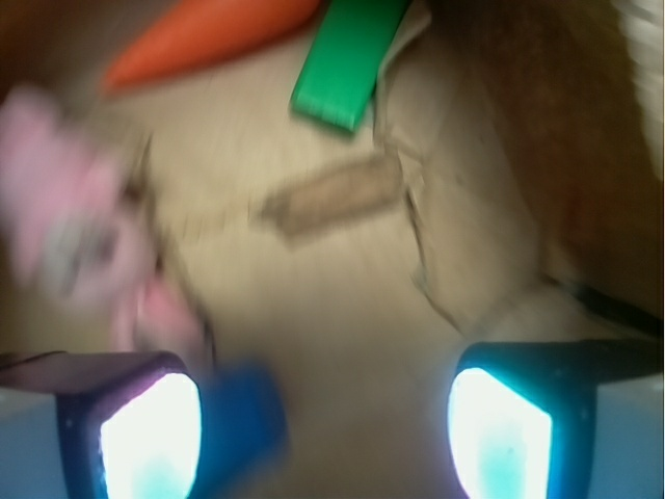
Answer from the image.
What's the camera's distance to the green block @ 349,56? Roughly is fine. Reply in plain English.
The depth is 15cm.
I want to know how far the wood chip @ 333,200 is from the camera. Roughly is fine. Reply in plain English.
The camera is 16cm from the wood chip @ 333,200.
What is the distance between the camera and the point at 326,229? Roughly is fine. Reply in plain English.
I'd say 16cm.
How far off is the wood chip @ 333,200 from the green block @ 349,56? Roughly is fine. Reply in plain English.
Roughly 7cm.
Camera distance of the point at 212,78? Roughly is fine. Reply in plain English.
The depth is 16cm.
Is the point at 206,197 out past 30cm from the camera?
No.
